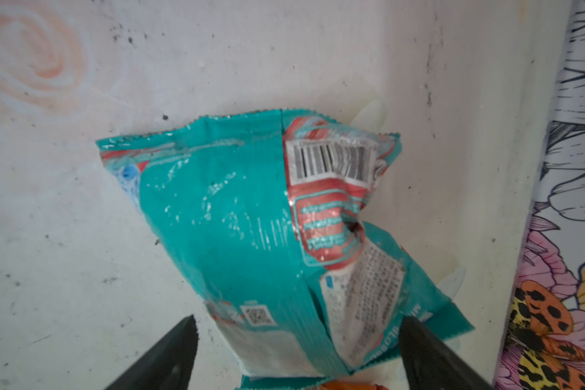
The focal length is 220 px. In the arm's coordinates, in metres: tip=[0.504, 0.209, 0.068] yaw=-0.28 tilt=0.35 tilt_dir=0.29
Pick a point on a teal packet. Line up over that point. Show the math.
Teal packet: pixel (233, 215)
Going straight down, the gripper lands at: (296, 330)
Error right in the picture ≈ -0.021 m
Error up in the picture ≈ 0.050 m
Picture right, in the arm's axes = (cos(yaw), sin(yaw)) = (cos(-0.28), sin(-0.28)) = (0.961, -0.276)
Picture up, in the arm's axes = (-sin(yaw), cos(yaw)) = (0.276, 0.961)
Move = error right × picture right + error up × picture up = -0.021 × (0.961, -0.276) + 0.050 × (0.276, 0.961) = (-0.006, 0.054) m
Target = tip + move = (0.504, 0.209) + (-0.006, 0.054) = (0.498, 0.263) m
Length of the move = √((-0.006)² + 0.054²) = 0.054 m
Lined up to begin with (within 0.02 m)? 0.054 ≥ 0.02, so no
